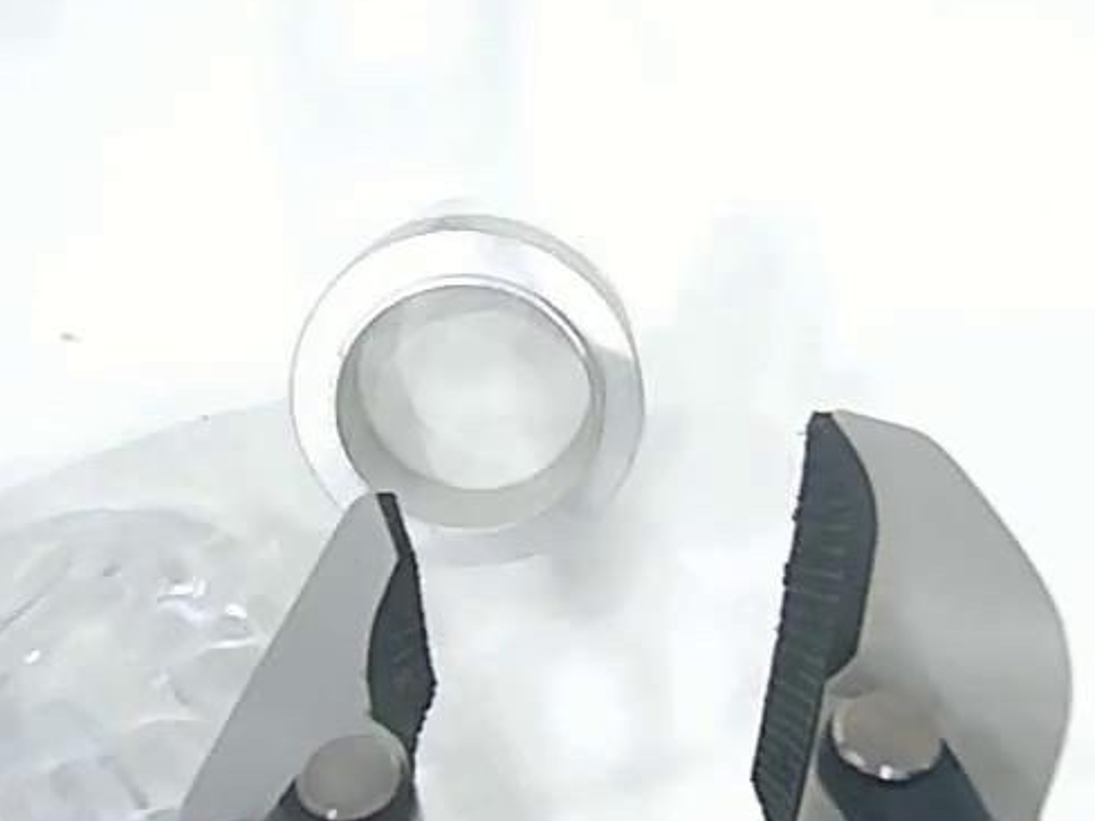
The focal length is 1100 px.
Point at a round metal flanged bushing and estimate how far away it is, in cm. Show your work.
Pixel: (472, 256)
Edge pixels: (321, 296), (627, 472)
Apparent size = sqrt((627 - 321)^2 + (472 - 296)^2) = 353 px
Physical size: about 5.1 cm
Distance = focal length * physical size / apparent size = 1100 * 5.1 / 353 = 15.9 cm
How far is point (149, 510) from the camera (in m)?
0.171
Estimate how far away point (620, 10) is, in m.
0.146
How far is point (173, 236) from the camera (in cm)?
15.5
